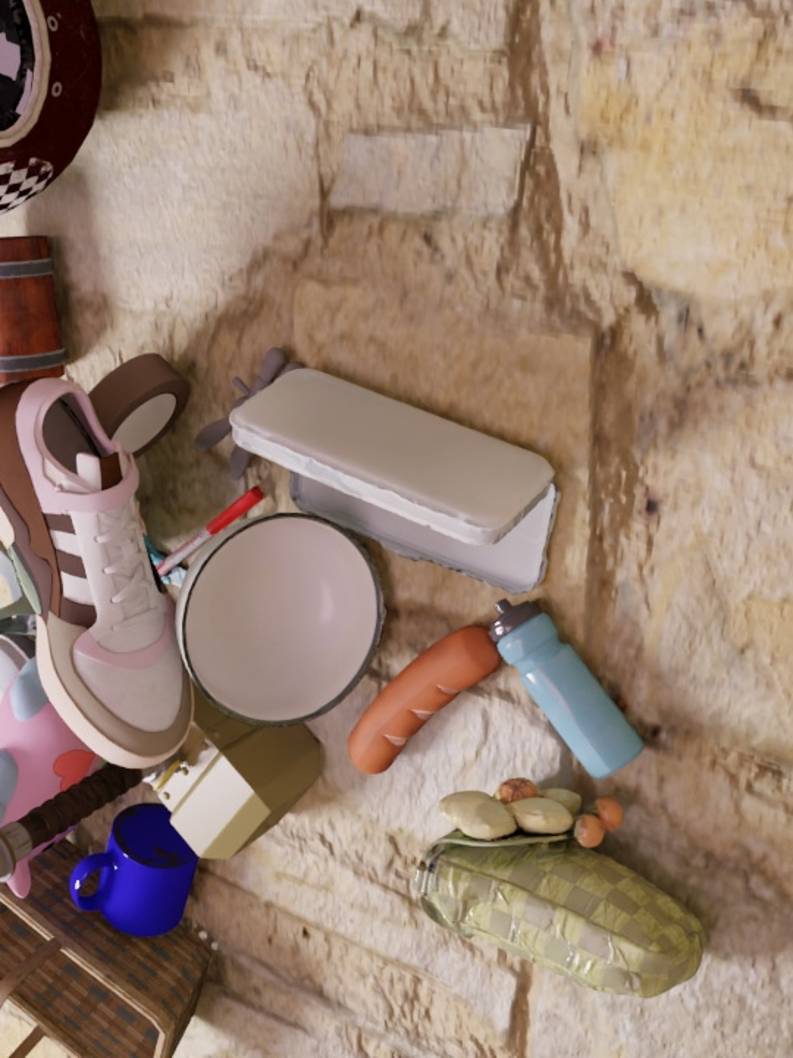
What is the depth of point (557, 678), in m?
0.859
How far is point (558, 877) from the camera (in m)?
0.832
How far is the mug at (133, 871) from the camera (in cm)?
117.2
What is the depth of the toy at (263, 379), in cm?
98.8
